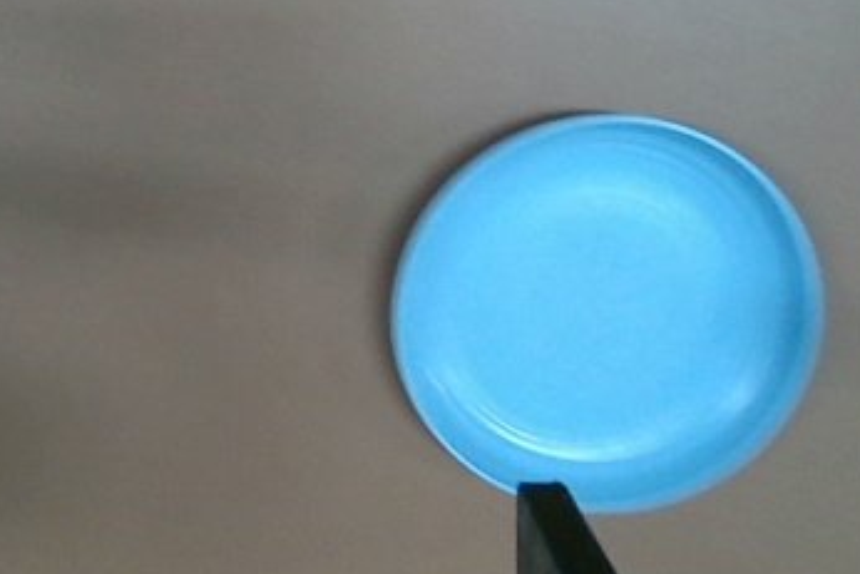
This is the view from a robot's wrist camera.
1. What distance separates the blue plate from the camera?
46.7 cm
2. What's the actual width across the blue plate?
19.8 cm
